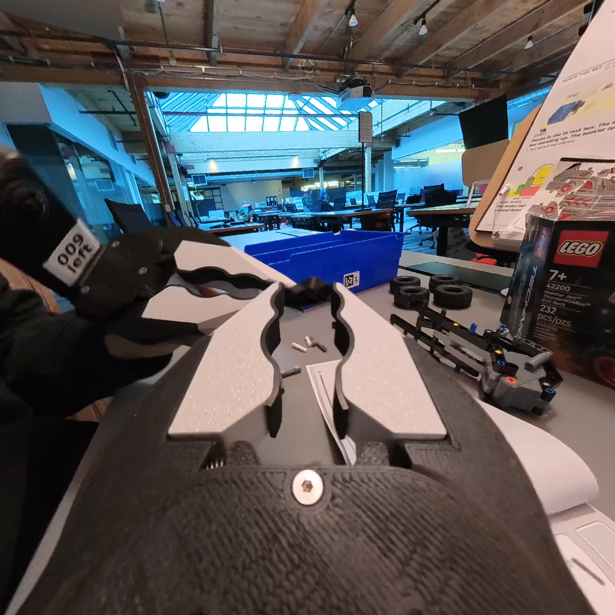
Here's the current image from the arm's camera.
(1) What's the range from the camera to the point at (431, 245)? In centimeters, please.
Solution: Seen from the camera, the point at (431, 245) lies at a depth of 439.2 centimeters.
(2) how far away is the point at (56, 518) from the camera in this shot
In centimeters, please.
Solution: Measured from the camera, the point at (56, 518) is 16.4 centimeters away.
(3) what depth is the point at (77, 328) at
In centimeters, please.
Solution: Seen from the camera, the point at (77, 328) lies at a depth of 25.6 centimeters.
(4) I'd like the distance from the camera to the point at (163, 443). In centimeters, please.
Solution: From the viewpoint of this photo, the point at (163, 443) is 6.1 centimeters away.
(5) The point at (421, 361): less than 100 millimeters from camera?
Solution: Yes.
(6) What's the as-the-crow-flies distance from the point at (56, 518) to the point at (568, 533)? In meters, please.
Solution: Between the point at (56, 518) and the point at (568, 533), the distance is 0.295 meters.
